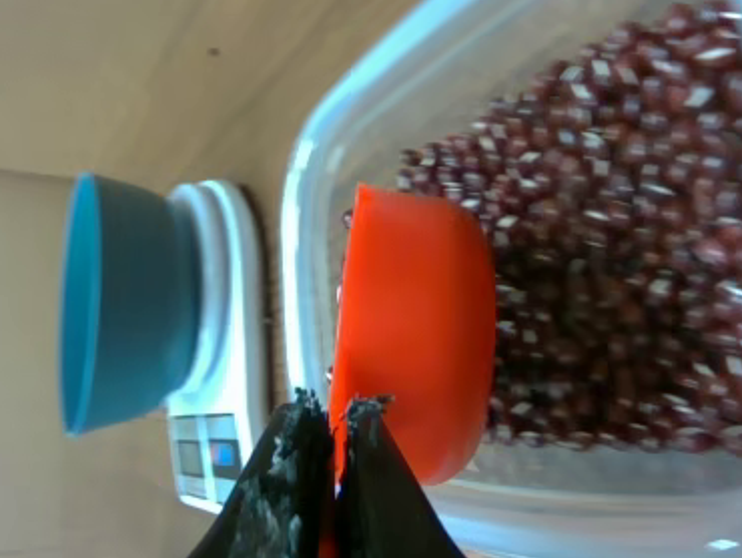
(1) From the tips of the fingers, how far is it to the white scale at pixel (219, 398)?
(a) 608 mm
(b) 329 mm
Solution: (b) 329 mm
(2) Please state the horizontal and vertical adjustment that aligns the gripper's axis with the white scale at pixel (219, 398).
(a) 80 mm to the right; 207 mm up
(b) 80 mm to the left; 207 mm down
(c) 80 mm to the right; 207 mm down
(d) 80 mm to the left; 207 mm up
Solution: (b) 80 mm to the left; 207 mm down
